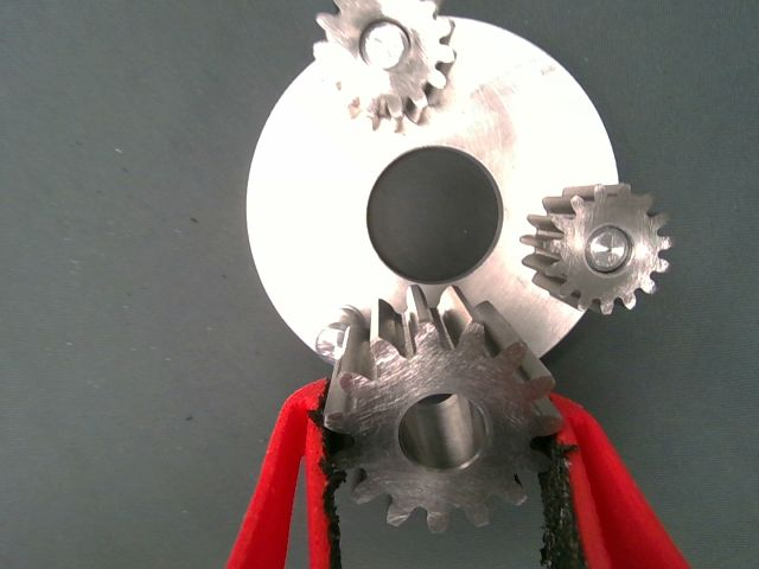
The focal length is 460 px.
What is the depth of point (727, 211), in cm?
17.4
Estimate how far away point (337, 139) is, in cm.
16.0
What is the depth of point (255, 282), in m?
0.173
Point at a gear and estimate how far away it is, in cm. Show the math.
Location: (599, 243)
Endpoints: (591, 187), (604, 313)
Size in the image = sqrt((604 - 591)^2 + (313 - 187)^2) = 127 px
Actual size: about 4.0 cm
Distance = focal length * actual size / size in the image = 460 * 4.0 / 127 = 14.5 cm
